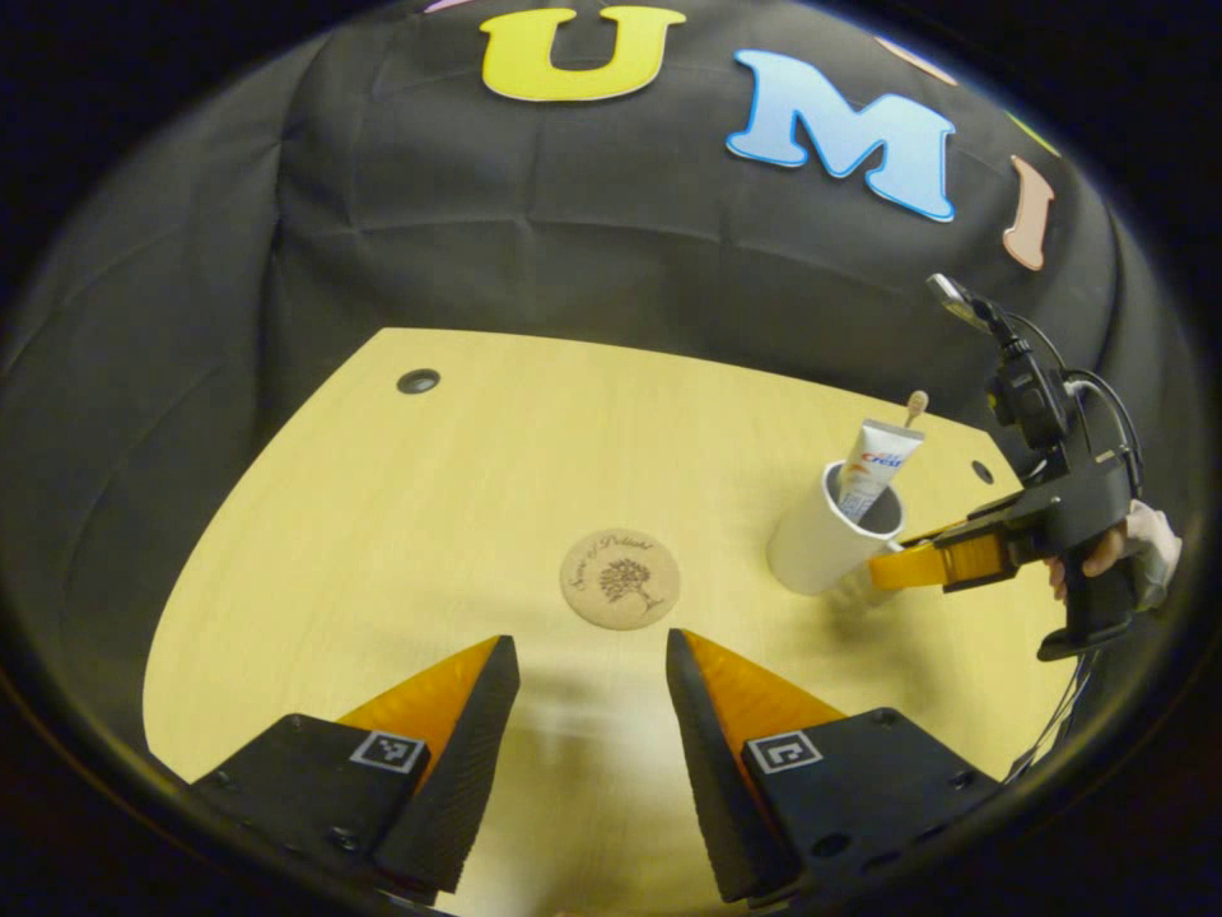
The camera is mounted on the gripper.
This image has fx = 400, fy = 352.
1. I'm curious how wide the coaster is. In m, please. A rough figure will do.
0.09 m
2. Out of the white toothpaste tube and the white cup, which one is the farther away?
The white cup
